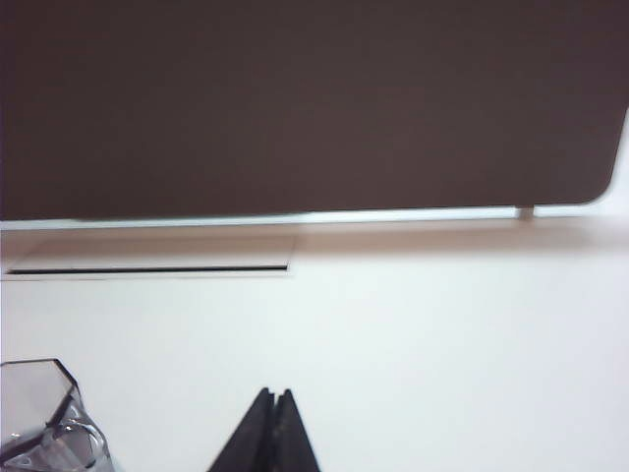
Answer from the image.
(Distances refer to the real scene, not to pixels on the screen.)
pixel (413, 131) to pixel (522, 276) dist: 225 millimetres.
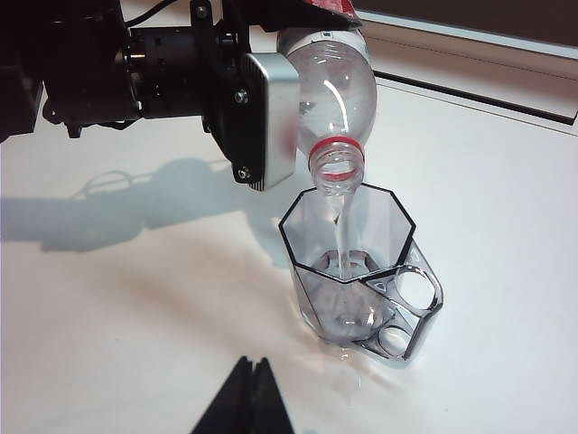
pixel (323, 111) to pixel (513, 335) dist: 212 millimetres.
